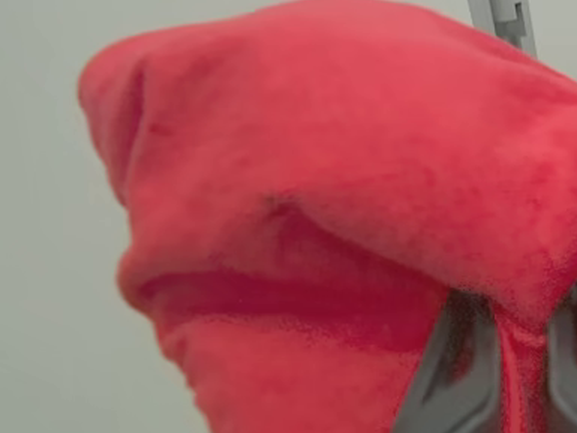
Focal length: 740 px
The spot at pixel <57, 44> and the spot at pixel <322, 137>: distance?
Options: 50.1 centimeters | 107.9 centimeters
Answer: 50.1 centimeters
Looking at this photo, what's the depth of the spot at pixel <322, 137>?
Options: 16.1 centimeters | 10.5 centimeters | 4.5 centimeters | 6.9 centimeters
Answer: 10.5 centimeters
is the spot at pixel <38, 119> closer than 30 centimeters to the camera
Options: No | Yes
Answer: No
